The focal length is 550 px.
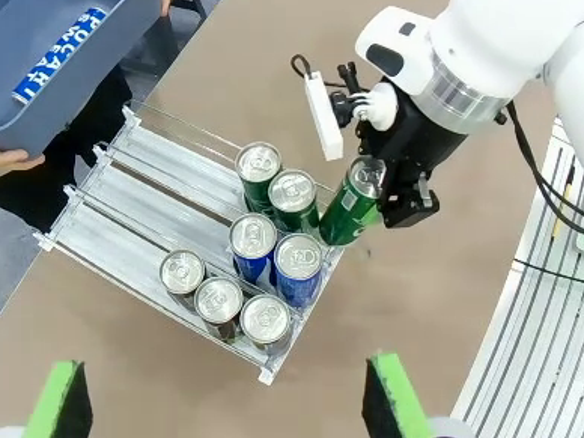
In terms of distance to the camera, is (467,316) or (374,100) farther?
(467,316)

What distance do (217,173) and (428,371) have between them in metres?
0.391

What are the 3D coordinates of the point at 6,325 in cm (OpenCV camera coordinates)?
(-39.6, 15.4, 67.7)

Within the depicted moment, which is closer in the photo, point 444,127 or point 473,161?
point 444,127

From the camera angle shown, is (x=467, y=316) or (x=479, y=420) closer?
(x=467, y=316)

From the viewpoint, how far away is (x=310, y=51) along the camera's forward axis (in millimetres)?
840

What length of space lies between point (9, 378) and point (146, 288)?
0.235 meters

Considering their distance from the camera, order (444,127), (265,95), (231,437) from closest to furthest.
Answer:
(444,127)
(231,437)
(265,95)

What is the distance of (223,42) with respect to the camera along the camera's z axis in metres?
0.849

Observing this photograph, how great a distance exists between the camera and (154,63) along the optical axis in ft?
6.049

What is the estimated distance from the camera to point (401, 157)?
0.467 metres

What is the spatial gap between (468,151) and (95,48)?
0.536 meters

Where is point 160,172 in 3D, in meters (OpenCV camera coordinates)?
(-0.187, -0.066, 0.755)

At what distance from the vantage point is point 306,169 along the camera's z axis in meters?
0.762

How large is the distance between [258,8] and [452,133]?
564mm

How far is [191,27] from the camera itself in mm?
2033

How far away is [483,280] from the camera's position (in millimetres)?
701

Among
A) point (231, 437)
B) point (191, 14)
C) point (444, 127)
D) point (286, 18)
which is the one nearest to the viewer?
point (444, 127)

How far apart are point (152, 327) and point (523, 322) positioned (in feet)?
1.867

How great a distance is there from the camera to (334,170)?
76.0 centimetres

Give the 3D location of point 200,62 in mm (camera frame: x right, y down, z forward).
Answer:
(-143, -251, 834)

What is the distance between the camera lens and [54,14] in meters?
0.581

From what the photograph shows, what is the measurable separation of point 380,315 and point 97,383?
1.233 ft
